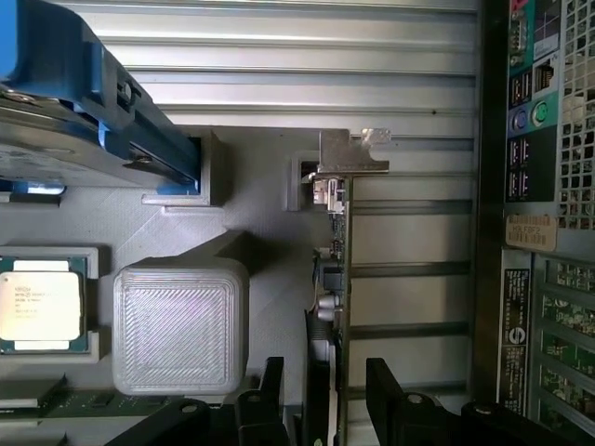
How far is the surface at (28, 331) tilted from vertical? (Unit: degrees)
86
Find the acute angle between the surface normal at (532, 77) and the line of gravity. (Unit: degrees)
88
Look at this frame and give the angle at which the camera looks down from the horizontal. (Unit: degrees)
84
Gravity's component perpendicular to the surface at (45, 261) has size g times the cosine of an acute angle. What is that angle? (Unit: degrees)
18
